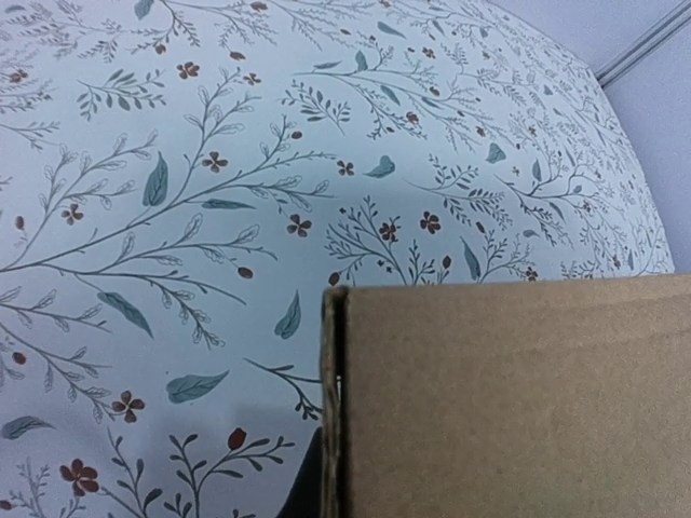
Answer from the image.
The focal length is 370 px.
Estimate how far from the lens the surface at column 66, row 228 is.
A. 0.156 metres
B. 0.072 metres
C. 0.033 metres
A
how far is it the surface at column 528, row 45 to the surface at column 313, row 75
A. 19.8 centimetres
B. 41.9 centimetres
B
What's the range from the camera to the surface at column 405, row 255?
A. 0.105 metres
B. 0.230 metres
B
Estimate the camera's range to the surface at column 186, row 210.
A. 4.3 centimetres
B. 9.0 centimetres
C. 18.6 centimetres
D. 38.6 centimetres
C
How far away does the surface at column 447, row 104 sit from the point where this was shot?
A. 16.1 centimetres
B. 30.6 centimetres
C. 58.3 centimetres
B
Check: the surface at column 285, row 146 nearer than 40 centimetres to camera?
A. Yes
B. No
A
